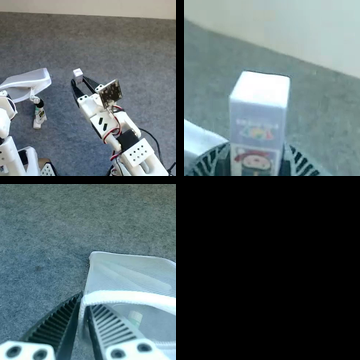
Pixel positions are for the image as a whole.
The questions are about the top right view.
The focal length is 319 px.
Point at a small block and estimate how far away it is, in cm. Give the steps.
Pixel: (258, 146)
Opposite edges: (230, 147), (283, 152)
Size in pixels = √((283 − 230)² + (152 − 147)²) = 53 px
Physical size ≈ 1.9 cm
Depth = focal length × physical size ÷ size in pixels = 319 × 1.9 ÷ 53 = 11.4 cm
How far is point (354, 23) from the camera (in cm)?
45.1
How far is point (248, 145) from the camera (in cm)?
11.1
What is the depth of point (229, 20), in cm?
60.0
